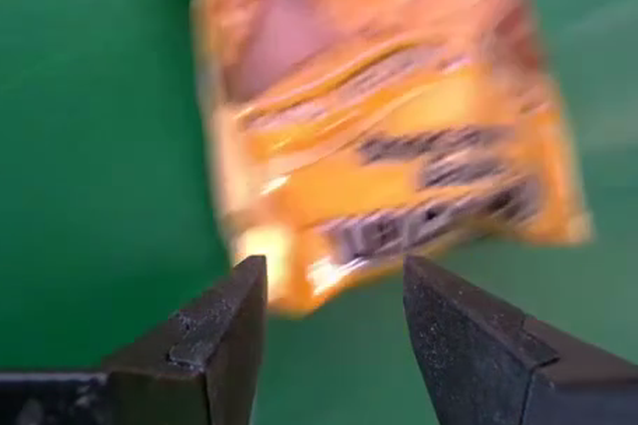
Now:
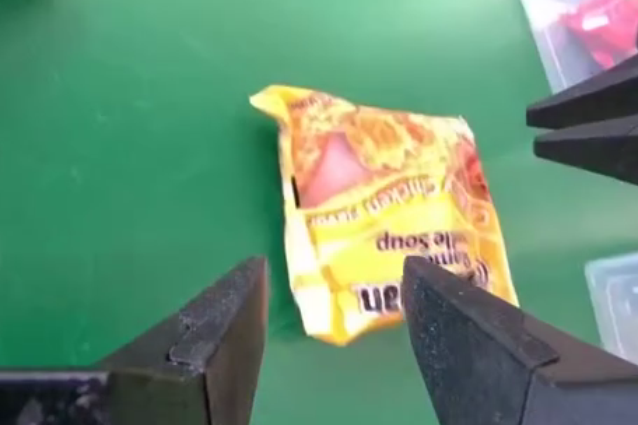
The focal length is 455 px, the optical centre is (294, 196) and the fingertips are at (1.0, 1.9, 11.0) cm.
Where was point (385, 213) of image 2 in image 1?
[371, 104]
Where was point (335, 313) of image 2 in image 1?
[298, 265]
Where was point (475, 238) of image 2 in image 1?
[523, 132]
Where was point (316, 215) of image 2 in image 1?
[259, 114]
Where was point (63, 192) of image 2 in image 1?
out of view
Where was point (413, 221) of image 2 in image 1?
[418, 114]
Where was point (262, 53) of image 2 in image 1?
out of view
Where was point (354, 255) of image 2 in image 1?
[324, 173]
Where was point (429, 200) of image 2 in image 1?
[444, 80]
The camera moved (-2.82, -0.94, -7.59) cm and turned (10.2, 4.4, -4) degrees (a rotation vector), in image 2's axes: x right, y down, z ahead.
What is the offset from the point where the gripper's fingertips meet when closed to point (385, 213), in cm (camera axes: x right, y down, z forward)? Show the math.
In image 1: (371, 104)
Lens distortion: small
With the camera's turn undone = (371, 104) rotated by (-10.2, -4.4, 4) degrees = (338, 191)
Parallax in x = 338 − 385 = -47 px
Pixels from centre = 338 − 294 = 44 px
Depth = (focal length × move right − pixels from centre × move ahead) ÷ parallax = (455 × (-2.82) − 44 × (-7.59)) ÷ (-47) = (-1283.1 − (-333.96)) ÷ (-47) = -949.14 ÷ (-47) = 20.2 cm
Right of the camera = (x − centre x) × depth ÷ focal length = (385 − 294) × 20.2 ÷ 455 = 4.0 cm
Down from the camera = (y − centre y) × depth ÷ focal length = (213 − 196) × 20.2 ÷ 455 = 0.8 cm
From the fingertips = (right, down, depth) − fingertips = (4.0, 0.8, 20.2) − (1.0, 1.9, 11.0) = (3.0, -1.1, 9.2) cm
Is that point where the fingertips would close? no
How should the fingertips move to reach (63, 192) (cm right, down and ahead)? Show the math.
In image 1: out of view, so can't triangulate
Depth by eye ≈ 16.6 cm
Right of the camera = (x − centre x) × depth ÷ focal length = (63 − 294) × 16.6 ÷ 455 = -8.4 cm
Down from the camera = (y − centre y) × depth ÷ focal length = (192 − 196) × 16.6 ÷ 455 = -0.1 cm
From the fingertips = (right, down, depth) − fingertips = (-8.4, -0.1, 16.6) − (1.0, 1.9, 11.0) = (-9.4, -2.0, 5.6) cm
Is that point where the fingertips would close? no
